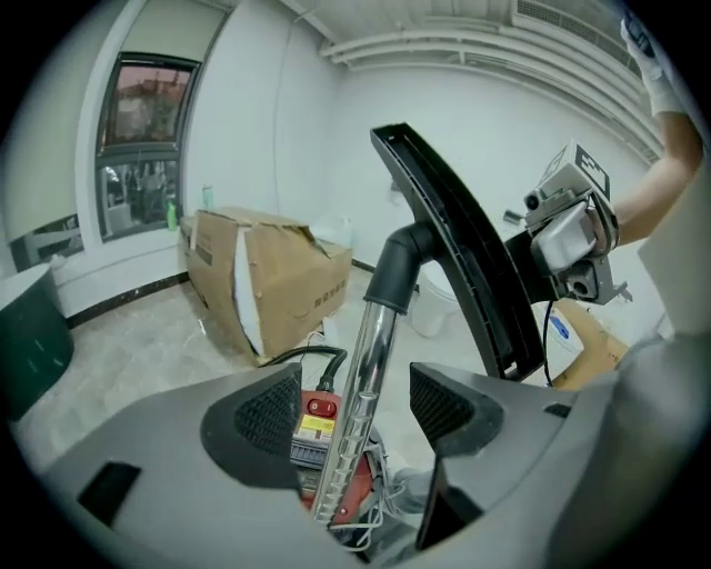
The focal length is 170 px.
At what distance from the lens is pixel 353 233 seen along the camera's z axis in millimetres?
1928

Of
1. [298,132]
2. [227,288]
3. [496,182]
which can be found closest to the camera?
[227,288]

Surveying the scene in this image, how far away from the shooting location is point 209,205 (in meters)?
0.865

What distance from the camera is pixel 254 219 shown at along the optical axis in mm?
500

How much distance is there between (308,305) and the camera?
0.847 m

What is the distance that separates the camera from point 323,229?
1.646 meters

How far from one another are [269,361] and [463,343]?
1352 mm

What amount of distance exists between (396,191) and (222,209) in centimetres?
151.9

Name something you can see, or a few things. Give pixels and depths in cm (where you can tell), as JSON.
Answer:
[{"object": "black floor nozzle", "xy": [456, 240]}, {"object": "black collar", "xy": [394, 267]}, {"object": "chrome vacuum wand", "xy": [359, 418]}, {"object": "open cardboard box", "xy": [261, 282], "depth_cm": 53.3}]

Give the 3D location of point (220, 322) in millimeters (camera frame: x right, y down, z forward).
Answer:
(-748, 226, 744)

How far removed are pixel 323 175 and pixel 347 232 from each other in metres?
0.846

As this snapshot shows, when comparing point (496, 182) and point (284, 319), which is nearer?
point (284, 319)

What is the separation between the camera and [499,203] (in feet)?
3.932

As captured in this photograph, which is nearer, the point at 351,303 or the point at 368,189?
the point at 351,303

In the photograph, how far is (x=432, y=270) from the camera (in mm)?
1131

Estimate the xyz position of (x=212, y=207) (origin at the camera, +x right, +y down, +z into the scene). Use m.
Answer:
(-1.022, -0.520, 0.898)

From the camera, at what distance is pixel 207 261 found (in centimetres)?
52.8

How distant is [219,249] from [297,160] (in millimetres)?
1561
